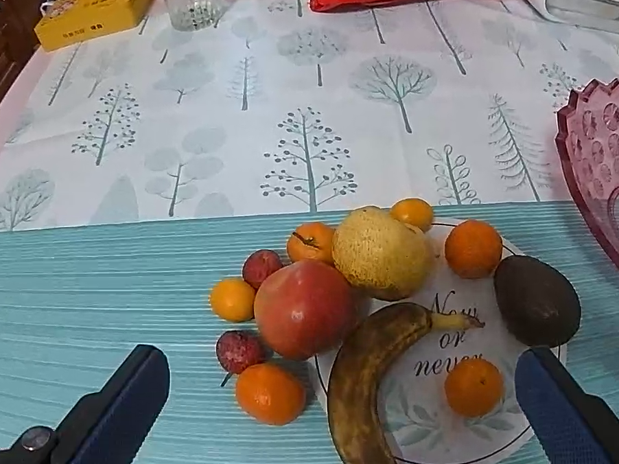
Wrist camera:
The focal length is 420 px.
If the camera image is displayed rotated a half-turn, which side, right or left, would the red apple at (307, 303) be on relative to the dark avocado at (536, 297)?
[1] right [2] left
[1] right
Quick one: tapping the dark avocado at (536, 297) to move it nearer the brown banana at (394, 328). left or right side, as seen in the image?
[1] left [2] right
[2] right
